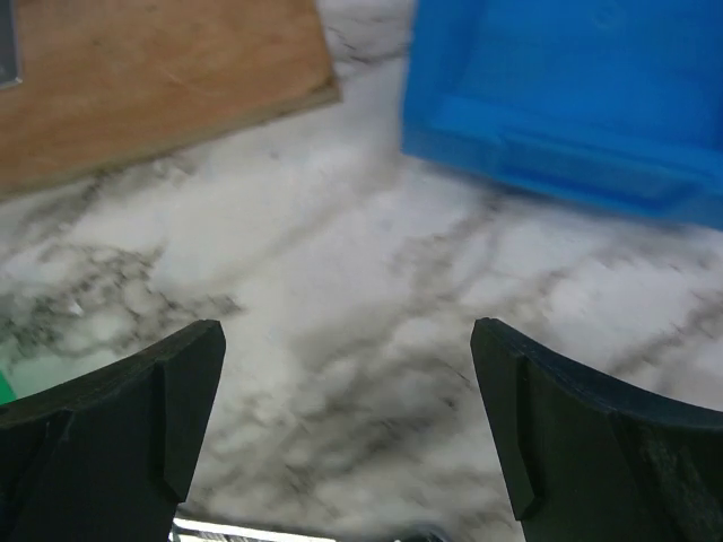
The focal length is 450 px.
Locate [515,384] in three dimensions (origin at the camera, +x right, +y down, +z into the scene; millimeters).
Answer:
(38, 28, 111)

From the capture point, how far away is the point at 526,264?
0.207 metres

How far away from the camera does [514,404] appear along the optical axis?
0.112 metres

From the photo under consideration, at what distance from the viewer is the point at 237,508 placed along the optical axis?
0.646 ft

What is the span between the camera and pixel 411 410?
0.652 ft

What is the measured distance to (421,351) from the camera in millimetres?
204

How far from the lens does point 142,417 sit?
0.096m

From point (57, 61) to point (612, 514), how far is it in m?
0.319

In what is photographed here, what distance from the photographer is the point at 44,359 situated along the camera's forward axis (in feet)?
0.731

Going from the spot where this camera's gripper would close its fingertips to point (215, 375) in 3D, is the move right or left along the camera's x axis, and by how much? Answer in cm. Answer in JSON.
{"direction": "left", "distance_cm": 4.2}

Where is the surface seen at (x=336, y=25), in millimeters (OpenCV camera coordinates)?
(-16, -139, 247)

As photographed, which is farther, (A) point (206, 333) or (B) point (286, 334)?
(B) point (286, 334)

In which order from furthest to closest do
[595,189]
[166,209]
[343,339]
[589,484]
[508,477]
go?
[166,209] → [343,339] → [595,189] → [508,477] → [589,484]

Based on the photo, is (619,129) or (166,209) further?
(166,209)

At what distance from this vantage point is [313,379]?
20.6cm

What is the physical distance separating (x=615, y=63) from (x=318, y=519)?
0.260m

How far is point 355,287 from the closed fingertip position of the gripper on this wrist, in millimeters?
66

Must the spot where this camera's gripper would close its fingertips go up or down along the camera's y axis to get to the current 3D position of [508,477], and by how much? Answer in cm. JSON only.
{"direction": "down", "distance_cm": 3.5}

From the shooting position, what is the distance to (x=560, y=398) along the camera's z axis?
85 millimetres

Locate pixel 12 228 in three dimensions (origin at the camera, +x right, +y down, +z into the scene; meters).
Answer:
(-0.194, -0.025, 0.242)

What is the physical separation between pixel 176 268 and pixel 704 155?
9.05 inches

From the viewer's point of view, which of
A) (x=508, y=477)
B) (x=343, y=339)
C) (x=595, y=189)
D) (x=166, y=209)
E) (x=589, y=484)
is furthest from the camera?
(x=166, y=209)

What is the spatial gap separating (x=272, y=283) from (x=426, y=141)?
99mm

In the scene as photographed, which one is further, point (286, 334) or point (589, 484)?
point (286, 334)

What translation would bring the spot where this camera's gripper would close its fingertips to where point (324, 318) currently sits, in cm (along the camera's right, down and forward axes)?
(-1.3, 0.2, 6.3)

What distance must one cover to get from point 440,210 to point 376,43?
4.07 inches

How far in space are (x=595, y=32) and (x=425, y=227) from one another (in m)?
0.135
